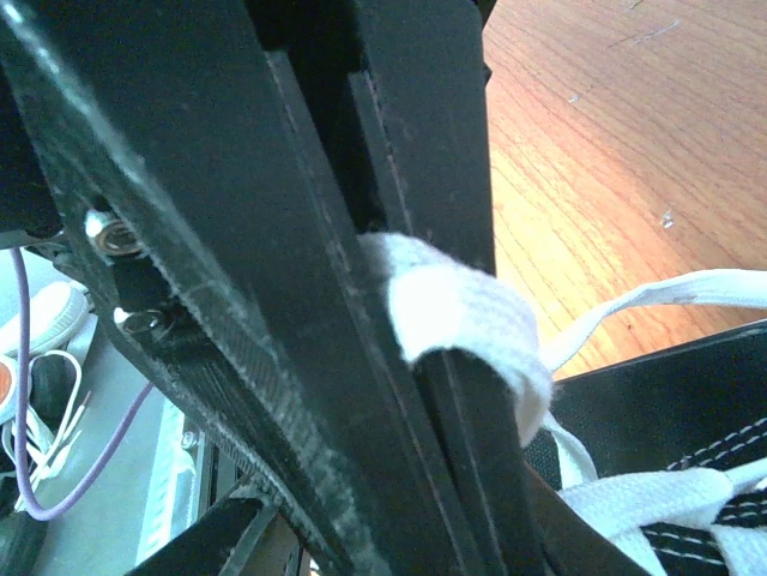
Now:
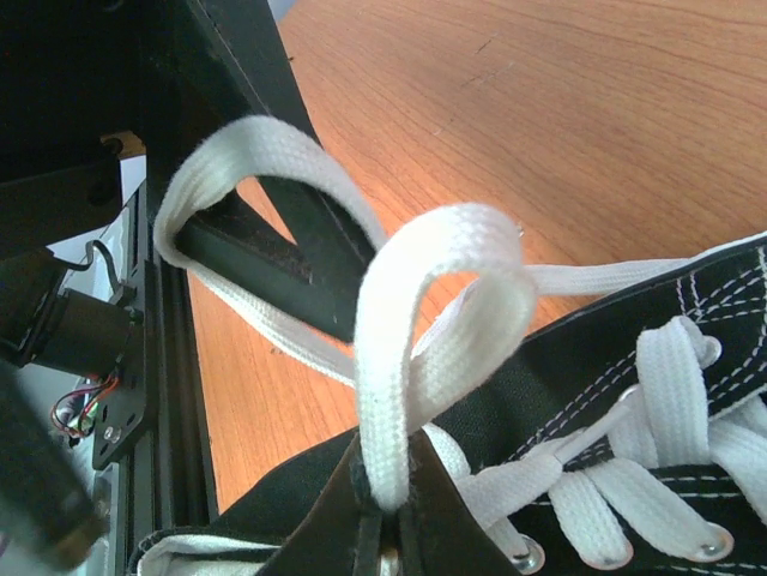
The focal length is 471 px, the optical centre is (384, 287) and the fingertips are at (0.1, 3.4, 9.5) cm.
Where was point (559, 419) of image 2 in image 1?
[714, 449]
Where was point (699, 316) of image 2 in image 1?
out of view
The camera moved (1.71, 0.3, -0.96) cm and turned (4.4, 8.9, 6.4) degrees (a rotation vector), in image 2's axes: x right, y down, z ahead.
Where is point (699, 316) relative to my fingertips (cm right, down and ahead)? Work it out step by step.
Match in image 1: out of view, so can't triangulate
Depth by eye ≈ 10.8 cm
Right of the camera = (x - centre x) · depth / focal length = (699 - 384) · 10.8 / 471 = 7.2 cm
Down from the camera = (y - centre y) · depth / focal length = (316 - 287) · 10.8 / 471 = 0.7 cm
From the fingertips = (right, down, depth) - fingertips = (7.2, 0.7, 10.8) - (0.1, 3.4, 9.5) = (7.1, -2.7, 1.3) cm
Is that point where the fingertips would close? no
